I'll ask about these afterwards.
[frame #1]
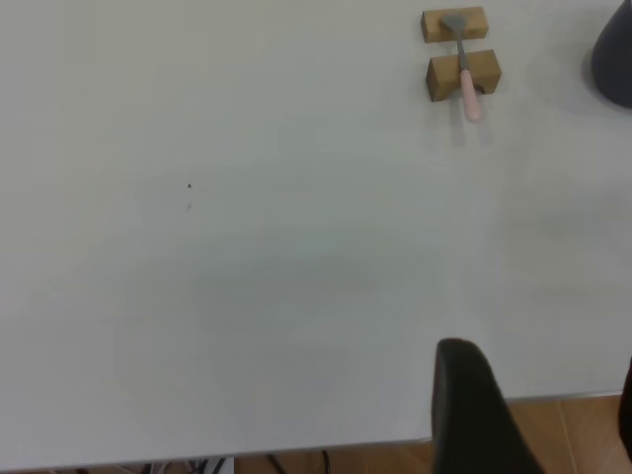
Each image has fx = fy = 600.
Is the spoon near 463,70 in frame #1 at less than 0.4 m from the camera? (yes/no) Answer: no
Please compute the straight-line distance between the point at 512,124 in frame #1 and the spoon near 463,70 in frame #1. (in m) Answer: 0.068 m
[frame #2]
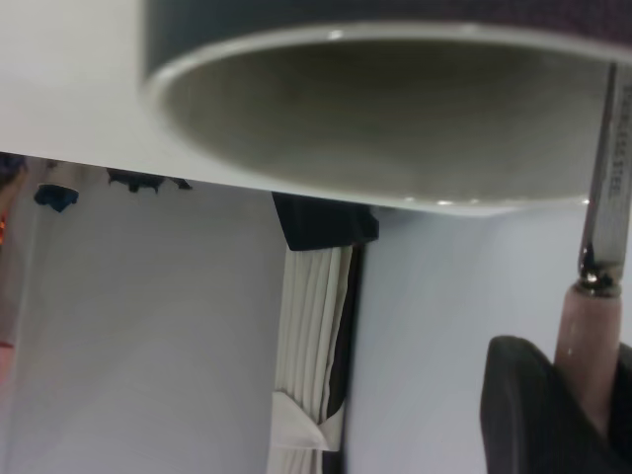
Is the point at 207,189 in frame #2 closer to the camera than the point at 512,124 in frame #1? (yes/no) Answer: no
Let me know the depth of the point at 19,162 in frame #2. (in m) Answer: 1.337 m
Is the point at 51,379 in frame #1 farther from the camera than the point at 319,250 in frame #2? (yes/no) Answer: no
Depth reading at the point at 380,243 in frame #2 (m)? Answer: 1.137 m
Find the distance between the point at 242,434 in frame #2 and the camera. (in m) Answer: 1.491 m
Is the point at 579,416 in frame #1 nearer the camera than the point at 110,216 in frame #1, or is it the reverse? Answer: the point at 110,216 in frame #1
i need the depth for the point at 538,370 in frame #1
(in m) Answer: 0.464 m
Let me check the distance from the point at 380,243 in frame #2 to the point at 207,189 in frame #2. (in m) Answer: 0.555 m
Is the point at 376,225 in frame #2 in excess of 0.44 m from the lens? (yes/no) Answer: yes
